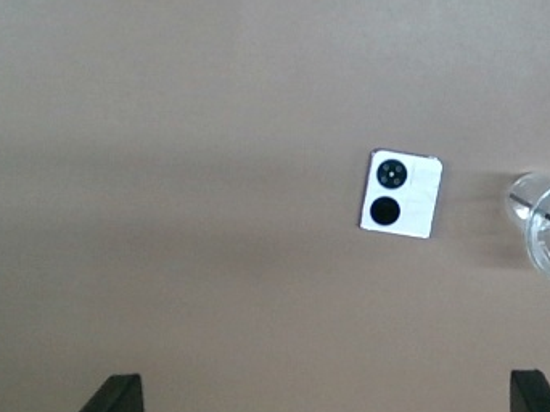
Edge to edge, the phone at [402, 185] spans 7.6 cm.
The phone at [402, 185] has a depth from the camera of 65.0 cm.
